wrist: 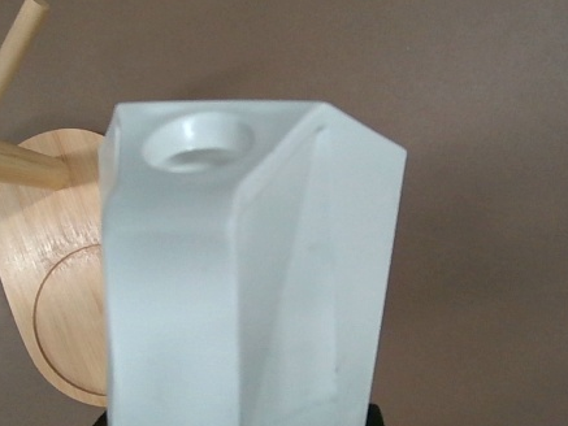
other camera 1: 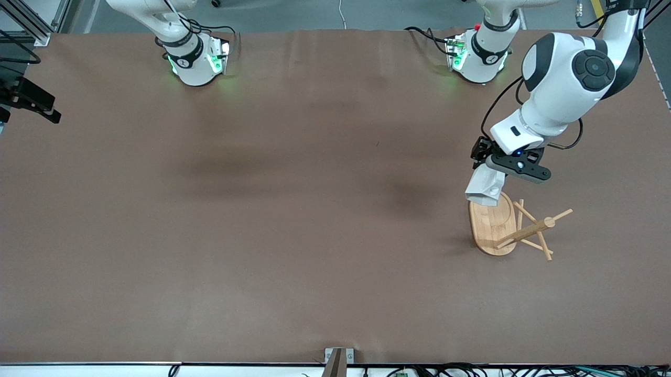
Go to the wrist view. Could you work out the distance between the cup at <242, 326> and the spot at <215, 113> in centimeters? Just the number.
4.8
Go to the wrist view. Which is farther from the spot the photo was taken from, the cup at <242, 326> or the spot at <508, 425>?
spot at <508, 425>
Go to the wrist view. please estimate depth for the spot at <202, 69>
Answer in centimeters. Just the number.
39.9
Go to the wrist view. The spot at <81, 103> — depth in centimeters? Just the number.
39.3
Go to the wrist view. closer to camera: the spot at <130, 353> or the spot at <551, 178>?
spot at <130, 353>
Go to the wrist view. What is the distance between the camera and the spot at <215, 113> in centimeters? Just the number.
11.4
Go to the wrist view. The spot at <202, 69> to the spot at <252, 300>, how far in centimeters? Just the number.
33.3
